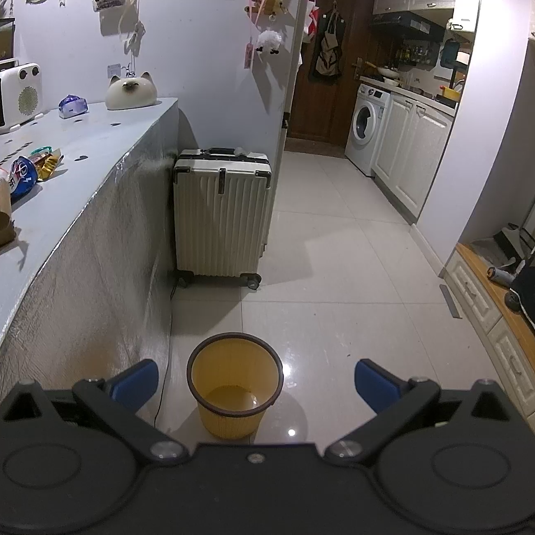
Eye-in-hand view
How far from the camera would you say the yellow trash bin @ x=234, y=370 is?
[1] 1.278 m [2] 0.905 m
[2] 0.905 m
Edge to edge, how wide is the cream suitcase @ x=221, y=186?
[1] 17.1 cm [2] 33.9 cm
[2] 33.9 cm
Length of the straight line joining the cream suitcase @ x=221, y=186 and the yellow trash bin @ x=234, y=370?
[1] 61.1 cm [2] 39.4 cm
[1] 61.1 cm
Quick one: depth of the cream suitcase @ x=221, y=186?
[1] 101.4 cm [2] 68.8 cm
[1] 101.4 cm
